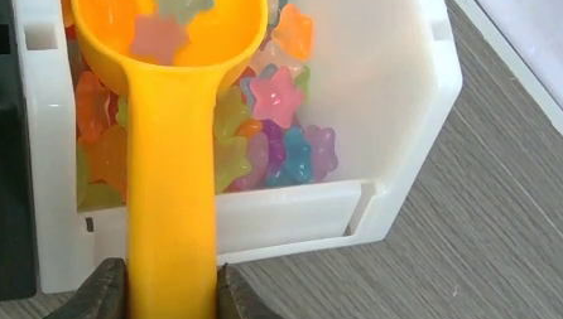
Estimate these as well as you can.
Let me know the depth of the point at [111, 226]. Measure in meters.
0.142
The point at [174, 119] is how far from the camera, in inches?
5.3
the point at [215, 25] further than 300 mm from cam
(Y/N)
N
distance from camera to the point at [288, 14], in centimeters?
20.9
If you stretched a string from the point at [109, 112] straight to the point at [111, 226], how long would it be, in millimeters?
37
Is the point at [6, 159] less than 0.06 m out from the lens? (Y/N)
N
